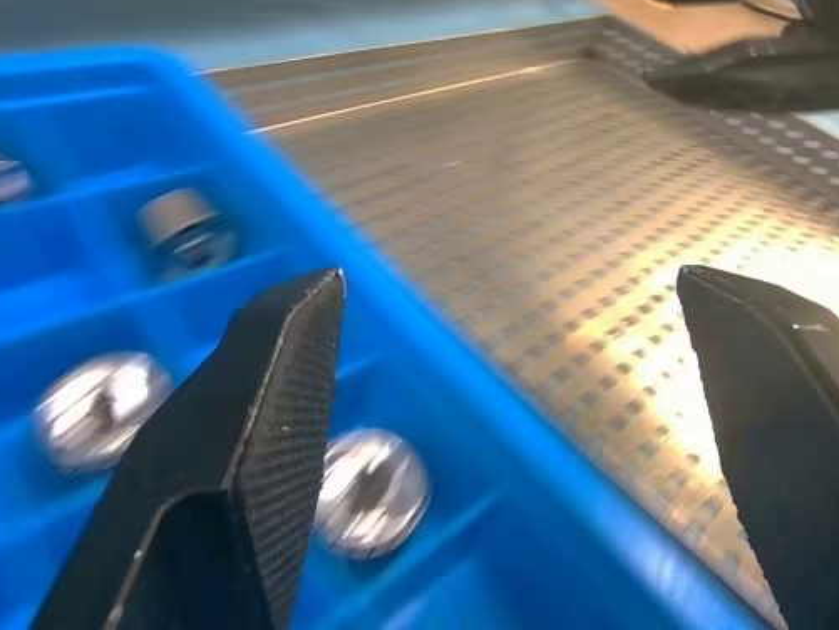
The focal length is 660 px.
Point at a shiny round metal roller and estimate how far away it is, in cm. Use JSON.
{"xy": [377, 488], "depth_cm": 17.3}
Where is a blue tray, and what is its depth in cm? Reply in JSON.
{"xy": [37, 285], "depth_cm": 22.0}
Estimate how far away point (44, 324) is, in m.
0.179
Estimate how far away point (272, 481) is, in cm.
6.9
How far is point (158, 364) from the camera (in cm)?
18.9
